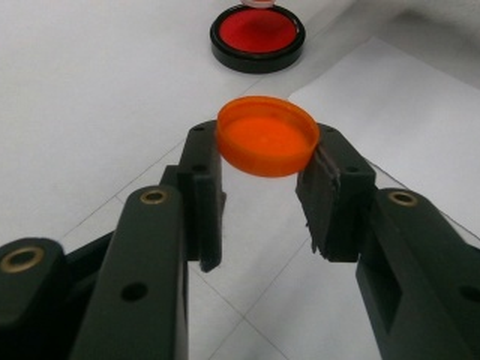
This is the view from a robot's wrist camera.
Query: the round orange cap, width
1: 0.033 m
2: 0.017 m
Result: 1: 0.033 m
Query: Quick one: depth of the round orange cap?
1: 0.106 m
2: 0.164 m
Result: 1: 0.106 m
